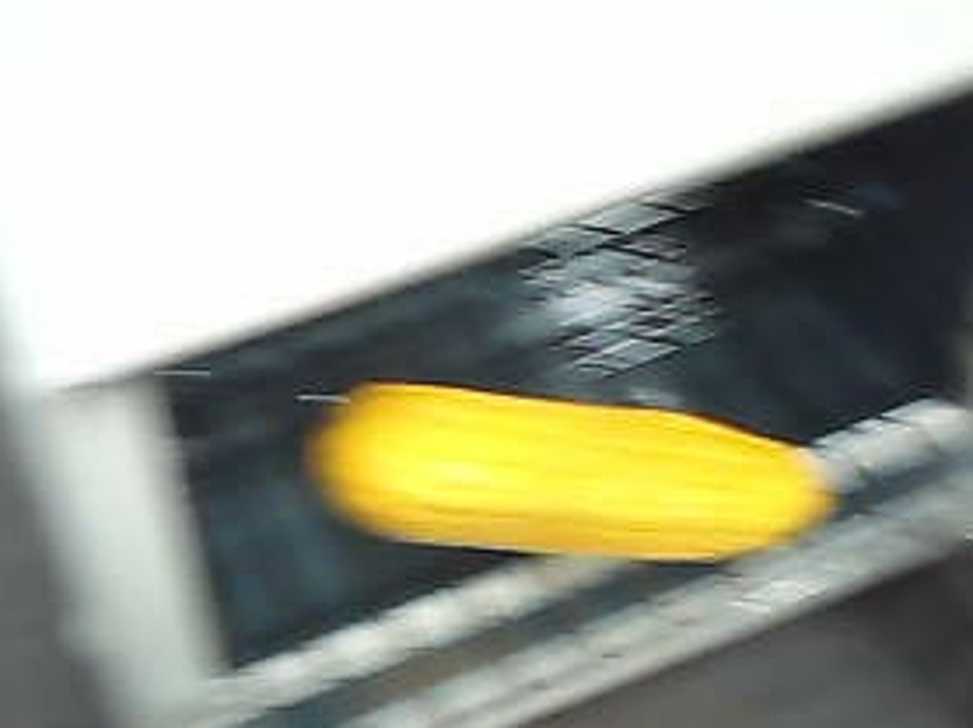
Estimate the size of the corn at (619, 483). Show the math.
True size ≈ 14.1 cm
Edges: (308, 451), (830, 506)
Apparent size = √((830 - 308)² + (506 - 451)²) = 525 px
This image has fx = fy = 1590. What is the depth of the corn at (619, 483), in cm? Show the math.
Distance from the camera = focal length · true size / apparent size = 1590 · 14.1 / 525 = 42.7 cm
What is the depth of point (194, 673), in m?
0.43
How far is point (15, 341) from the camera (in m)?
0.34
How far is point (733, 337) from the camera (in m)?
0.56
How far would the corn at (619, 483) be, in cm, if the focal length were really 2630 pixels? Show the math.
Distance from the camera = focal length · true size / apparent size = 2630 · 14.1 / 525 = 70.6 cm
